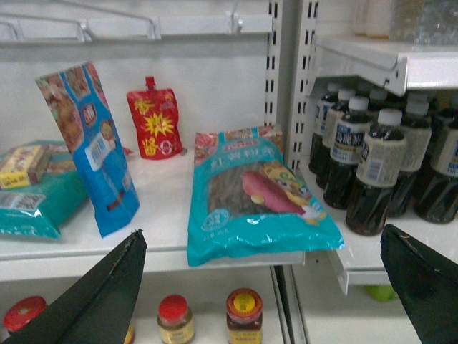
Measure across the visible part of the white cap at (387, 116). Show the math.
Real size ≈ 2.9 cm
Edges: (379, 115), (400, 118)
Apparent size = √((400 − 379)² + (118 − 115)²) = 21 px
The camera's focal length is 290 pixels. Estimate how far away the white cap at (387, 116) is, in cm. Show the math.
Distance = focal length × real size / apparent size = 290 × 2.9 / 21 = 40.0 cm
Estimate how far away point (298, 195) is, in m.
0.44
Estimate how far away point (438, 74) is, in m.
0.28
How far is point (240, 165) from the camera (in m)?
0.51
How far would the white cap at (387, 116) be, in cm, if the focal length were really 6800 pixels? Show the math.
Distance = focal length × real size / apparent size = 6800 × 2.9 / 21 = 939.0 cm
